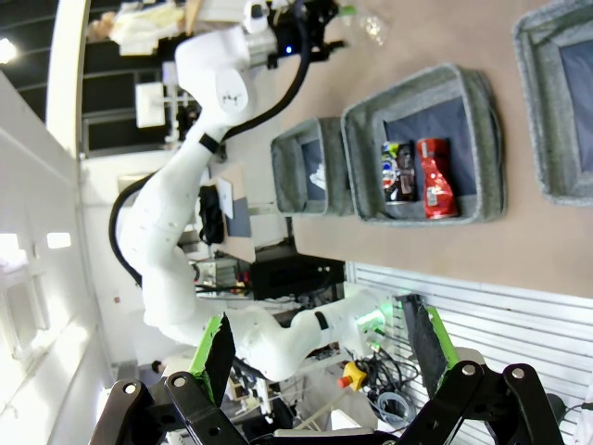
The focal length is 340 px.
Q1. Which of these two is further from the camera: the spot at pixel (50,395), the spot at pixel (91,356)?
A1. The spot at pixel (91,356).

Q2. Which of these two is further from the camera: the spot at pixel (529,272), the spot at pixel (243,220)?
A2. The spot at pixel (243,220).

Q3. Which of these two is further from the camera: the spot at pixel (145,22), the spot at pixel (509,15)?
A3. The spot at pixel (145,22).

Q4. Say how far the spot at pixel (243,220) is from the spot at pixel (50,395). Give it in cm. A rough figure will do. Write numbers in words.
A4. Two hundred thirty-three centimetres.

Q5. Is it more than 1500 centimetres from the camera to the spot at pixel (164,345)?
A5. No.

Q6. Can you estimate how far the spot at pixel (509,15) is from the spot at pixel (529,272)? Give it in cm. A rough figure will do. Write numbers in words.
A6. Thirty-seven centimetres.

